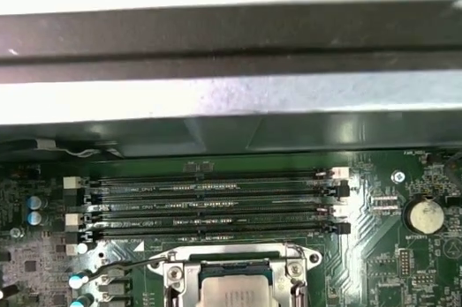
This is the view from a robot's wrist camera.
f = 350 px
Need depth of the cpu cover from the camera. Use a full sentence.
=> The estimated depth of the cpu cover from the camera is 20.5 centimetres.
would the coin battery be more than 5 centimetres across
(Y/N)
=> N.
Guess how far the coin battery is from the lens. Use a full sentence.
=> The coin battery sits 20.2 centimetres from the camera.
